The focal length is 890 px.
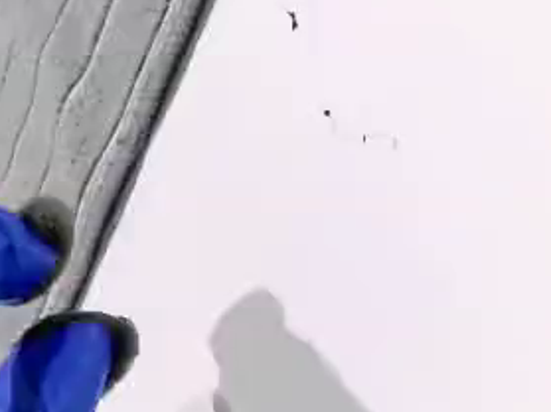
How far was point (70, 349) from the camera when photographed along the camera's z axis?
121 millimetres

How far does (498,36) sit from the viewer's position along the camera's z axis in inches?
4.86

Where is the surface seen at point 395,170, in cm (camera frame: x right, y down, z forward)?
(1.7, -0.5, 13.4)

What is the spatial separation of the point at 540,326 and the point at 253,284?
0.184 ft

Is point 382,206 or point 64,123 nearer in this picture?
point 382,206

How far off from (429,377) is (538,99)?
0.128ft

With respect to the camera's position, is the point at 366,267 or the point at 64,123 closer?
the point at 366,267

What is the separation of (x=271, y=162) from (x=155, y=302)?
0.042 meters

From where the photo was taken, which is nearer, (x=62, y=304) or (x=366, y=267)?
(x=366, y=267)

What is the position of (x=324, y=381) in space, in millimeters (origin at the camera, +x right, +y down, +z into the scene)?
(8, 27, 138)

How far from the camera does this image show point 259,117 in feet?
0.529

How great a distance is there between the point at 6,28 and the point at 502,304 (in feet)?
0.631

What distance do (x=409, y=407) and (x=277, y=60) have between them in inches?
2.62

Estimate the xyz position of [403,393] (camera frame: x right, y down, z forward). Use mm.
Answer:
(18, 26, 126)

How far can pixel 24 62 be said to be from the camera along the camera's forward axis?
0.246 m

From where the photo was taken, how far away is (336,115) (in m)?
0.145

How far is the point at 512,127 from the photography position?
0.120 meters

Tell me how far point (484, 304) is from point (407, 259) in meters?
0.014

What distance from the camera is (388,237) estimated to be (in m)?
0.133

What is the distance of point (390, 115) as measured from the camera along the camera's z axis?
136mm

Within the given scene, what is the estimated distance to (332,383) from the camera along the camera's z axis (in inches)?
5.39
